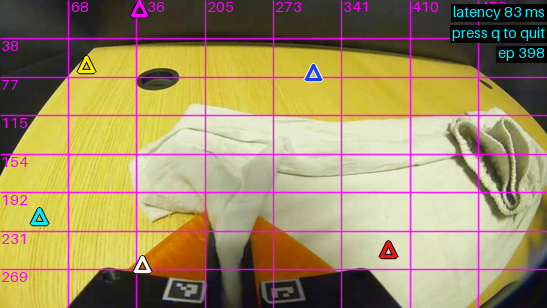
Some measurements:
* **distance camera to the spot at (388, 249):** 5.9 in.
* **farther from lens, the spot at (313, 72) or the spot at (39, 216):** The spot at (313, 72).
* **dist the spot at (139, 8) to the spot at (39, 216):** 13.2 in.
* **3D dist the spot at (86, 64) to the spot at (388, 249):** 16.7 in.
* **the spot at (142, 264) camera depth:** 3.3 in.
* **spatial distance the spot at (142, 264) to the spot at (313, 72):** 12.9 in.
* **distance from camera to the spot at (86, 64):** 9.9 in.
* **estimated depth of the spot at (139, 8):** 10.1 in.
